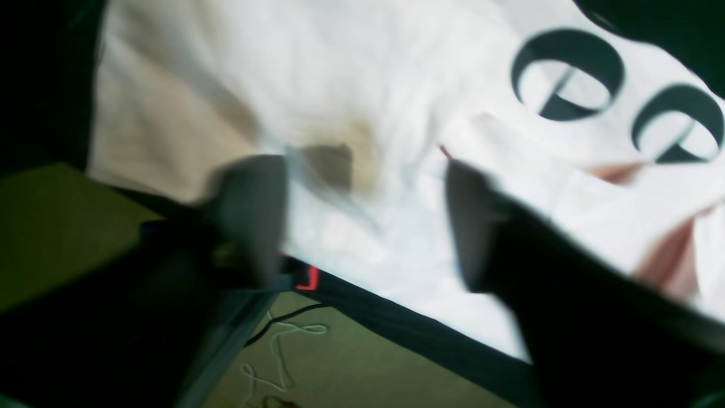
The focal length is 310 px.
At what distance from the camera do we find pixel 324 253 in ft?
0.691

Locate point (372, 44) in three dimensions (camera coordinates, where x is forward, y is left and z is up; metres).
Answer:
(0.165, -0.005, 0.085)

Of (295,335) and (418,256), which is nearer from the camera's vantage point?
(418,256)

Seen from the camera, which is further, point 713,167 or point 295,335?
point 295,335

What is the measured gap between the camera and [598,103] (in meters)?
0.162

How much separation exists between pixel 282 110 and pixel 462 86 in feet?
0.333

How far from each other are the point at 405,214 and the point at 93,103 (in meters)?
0.209

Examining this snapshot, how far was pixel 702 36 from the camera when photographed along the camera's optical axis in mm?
148

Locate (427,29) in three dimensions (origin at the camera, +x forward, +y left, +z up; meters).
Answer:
(0.159, -0.033, 0.090)

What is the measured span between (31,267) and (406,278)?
1.576 m

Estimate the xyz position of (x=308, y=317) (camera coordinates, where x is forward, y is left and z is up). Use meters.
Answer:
(1.103, 0.195, -0.402)

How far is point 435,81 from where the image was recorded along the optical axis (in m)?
0.165

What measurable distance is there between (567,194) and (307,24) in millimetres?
172

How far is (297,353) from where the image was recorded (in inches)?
45.90

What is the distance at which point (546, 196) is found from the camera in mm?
176

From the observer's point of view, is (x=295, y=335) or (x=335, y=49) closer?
(x=335, y=49)

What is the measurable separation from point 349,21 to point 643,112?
0.530 feet

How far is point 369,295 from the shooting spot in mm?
223

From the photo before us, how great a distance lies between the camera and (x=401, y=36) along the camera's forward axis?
16.2cm

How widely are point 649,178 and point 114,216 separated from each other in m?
1.303

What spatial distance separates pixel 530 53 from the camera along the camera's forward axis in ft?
0.518
